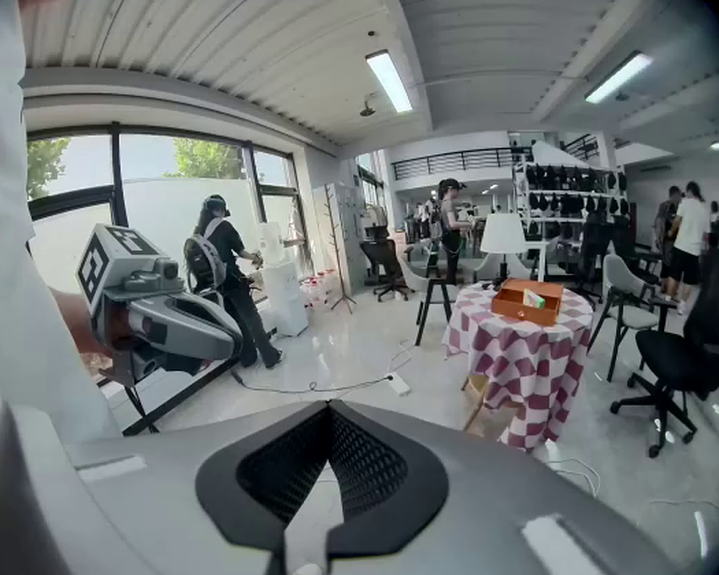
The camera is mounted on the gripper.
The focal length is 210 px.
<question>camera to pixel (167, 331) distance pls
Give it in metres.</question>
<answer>approximately 0.13 m</answer>
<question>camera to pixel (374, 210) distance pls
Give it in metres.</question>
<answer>approximately 4.85 m</answer>
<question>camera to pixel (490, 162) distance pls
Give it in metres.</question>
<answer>approximately 3.90 m</answer>
